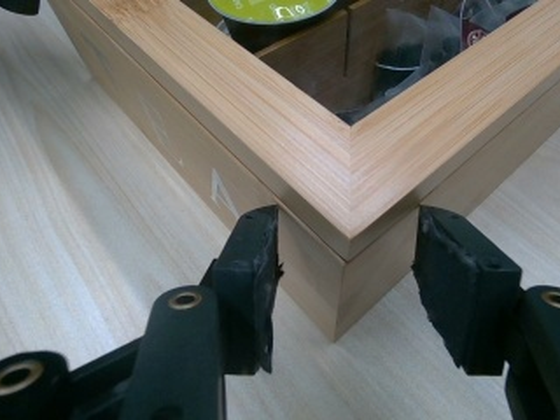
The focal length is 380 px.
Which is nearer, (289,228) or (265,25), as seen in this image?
(289,228)

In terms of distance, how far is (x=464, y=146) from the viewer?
0.084m

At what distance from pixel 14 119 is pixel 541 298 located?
28.1 centimetres

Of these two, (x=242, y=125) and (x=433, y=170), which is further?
(x=242, y=125)

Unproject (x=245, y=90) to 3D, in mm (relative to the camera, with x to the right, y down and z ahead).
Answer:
(-9, -31, 99)

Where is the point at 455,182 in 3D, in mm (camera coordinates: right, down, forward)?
(49, -8, 101)

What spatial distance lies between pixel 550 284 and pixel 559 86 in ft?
0.281

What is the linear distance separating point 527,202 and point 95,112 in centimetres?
25.0

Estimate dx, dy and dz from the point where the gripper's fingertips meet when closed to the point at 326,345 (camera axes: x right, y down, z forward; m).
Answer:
(0.000, 0.048, 0.040)

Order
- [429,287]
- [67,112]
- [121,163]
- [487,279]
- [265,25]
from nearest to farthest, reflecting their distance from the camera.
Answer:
1. [487,279]
2. [429,287]
3. [265,25]
4. [121,163]
5. [67,112]

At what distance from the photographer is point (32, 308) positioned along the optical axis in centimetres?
17.2

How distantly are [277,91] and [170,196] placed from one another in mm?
121

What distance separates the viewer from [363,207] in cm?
9.0

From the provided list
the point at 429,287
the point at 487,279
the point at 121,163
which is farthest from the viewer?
the point at 121,163

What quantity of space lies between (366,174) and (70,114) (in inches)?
8.51

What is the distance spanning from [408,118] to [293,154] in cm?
2.9

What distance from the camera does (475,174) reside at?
11.9 centimetres

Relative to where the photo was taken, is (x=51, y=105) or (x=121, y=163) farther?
(x=51, y=105)

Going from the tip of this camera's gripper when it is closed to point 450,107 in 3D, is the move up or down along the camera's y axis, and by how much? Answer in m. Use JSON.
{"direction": "up", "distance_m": 0.031}

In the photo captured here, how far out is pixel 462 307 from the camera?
0.071 m

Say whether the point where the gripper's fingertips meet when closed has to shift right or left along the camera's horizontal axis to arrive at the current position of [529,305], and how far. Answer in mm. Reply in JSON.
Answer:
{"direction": "right", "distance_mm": 24}

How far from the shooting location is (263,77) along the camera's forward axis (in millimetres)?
98

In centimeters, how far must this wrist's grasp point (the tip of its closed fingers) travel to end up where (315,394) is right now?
7.0

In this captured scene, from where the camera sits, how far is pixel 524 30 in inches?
4.11

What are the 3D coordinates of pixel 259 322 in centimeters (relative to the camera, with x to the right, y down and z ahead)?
(-0.4, 2.2, 7.3)

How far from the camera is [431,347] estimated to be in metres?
0.147

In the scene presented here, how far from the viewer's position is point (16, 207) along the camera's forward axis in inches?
8.04
